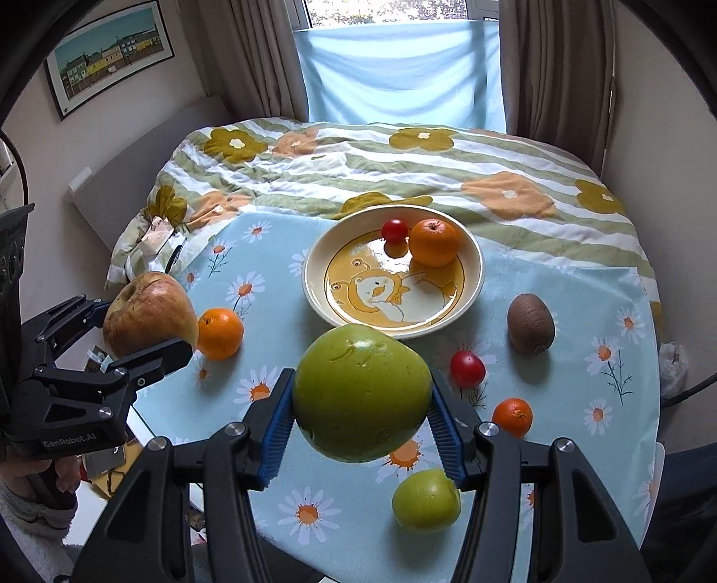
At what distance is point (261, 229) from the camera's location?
1.415 feet

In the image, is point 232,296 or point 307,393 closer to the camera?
point 307,393

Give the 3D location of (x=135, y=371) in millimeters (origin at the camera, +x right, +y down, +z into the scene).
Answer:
(-113, 33, 102)

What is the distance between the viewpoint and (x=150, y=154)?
88.3 centimetres

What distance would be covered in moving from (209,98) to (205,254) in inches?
59.58

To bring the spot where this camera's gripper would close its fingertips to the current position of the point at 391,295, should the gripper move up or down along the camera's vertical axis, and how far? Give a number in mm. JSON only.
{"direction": "up", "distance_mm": 48}

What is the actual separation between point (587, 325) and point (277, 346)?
0.36 metres

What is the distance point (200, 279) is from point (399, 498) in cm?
40.8

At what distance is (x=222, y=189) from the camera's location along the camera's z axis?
950 mm

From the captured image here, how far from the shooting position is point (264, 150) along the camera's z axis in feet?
3.61

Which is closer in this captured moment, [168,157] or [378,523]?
[378,523]

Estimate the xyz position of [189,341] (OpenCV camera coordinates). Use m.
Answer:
(-0.103, 0.021, 0.143)

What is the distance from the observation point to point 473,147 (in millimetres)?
834

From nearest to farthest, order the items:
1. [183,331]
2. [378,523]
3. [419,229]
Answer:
1. [183,331]
2. [378,523]
3. [419,229]

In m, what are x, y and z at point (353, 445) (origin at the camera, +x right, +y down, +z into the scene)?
(-0.002, 0.048, 0.087)

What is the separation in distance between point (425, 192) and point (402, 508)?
0.76 metres

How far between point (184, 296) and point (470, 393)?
0.24m

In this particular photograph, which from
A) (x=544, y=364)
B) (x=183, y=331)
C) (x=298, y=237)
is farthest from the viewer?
(x=298, y=237)

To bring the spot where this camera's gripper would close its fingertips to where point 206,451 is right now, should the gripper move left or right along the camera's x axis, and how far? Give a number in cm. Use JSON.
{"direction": "left", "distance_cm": 4.5}

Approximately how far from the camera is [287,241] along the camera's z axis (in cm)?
39.9

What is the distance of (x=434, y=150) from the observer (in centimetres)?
85.6

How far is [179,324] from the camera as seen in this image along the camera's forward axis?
0.440 ft

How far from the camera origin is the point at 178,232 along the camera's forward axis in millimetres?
869

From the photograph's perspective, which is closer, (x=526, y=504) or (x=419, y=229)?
(x=526, y=504)

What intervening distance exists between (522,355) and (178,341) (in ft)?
0.94

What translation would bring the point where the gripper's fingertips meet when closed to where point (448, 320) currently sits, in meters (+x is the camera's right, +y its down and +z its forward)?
(0.077, -0.024, 0.106)

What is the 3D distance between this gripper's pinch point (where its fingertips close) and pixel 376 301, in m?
0.17
